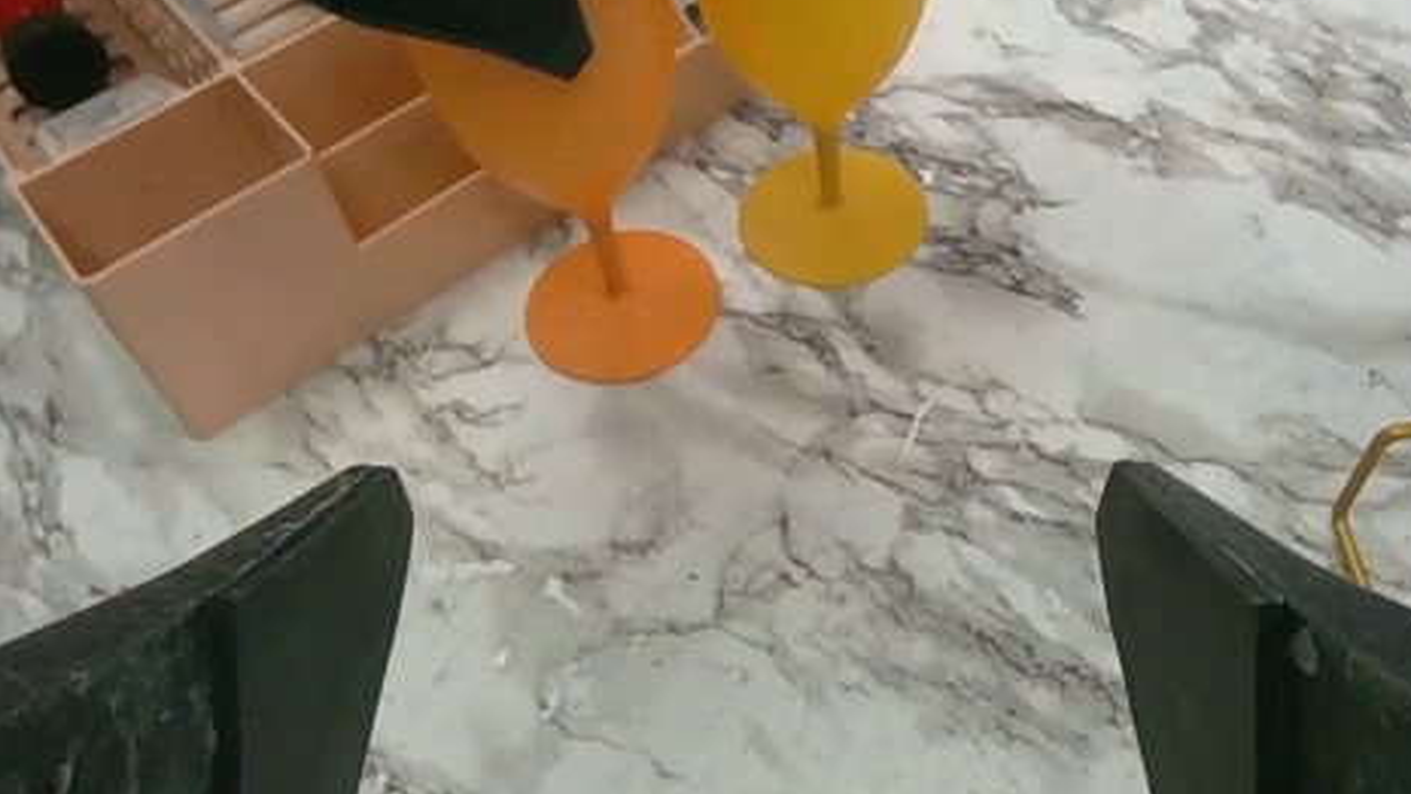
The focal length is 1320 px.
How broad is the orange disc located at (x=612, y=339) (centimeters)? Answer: 7.4
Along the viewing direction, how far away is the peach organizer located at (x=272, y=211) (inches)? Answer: 17.3
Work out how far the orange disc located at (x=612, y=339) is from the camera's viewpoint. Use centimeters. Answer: 49.3
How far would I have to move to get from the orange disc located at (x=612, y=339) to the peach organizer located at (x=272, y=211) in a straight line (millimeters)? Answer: 127
